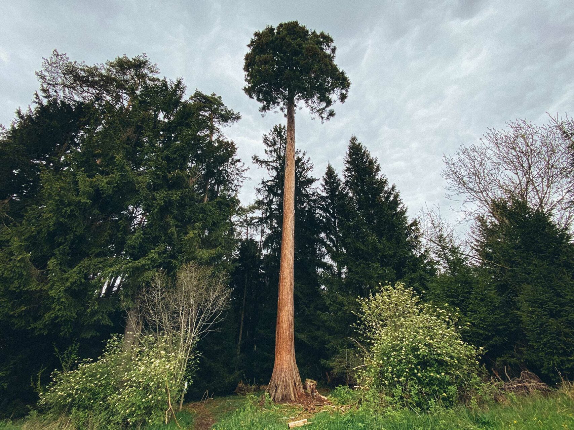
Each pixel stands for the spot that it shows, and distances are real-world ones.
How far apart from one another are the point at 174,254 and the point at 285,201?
5.12 metres

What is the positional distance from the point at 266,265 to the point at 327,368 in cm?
683

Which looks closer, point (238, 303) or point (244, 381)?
point (244, 381)

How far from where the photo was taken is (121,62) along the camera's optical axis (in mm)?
13469

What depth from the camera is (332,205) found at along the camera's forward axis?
15.4 m

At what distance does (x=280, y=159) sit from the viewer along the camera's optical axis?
16016 mm

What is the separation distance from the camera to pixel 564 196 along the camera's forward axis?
8.83 m

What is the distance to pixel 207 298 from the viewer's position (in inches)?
365

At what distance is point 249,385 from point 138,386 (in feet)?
28.2

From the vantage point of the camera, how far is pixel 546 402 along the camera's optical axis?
11.6 feet

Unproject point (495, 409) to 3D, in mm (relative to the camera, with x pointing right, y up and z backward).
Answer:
(3178, -2965, -3666)

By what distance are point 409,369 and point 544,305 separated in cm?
362

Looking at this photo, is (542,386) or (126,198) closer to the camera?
(542,386)

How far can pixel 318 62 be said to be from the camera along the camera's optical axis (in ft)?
37.2

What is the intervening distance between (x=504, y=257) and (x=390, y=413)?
20.0 ft

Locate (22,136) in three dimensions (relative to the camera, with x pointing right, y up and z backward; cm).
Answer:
(-1170, 346, -1065)

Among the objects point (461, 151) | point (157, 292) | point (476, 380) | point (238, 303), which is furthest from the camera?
point (238, 303)

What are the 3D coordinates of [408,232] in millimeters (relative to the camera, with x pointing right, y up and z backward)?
(5579, -796, -11055)

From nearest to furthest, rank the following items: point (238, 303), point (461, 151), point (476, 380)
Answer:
point (476, 380) < point (461, 151) < point (238, 303)

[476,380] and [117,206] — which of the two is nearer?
[476,380]

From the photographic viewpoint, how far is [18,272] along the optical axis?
24.0 feet

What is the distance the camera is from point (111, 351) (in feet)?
23.1

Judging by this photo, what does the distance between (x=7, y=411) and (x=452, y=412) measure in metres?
12.2
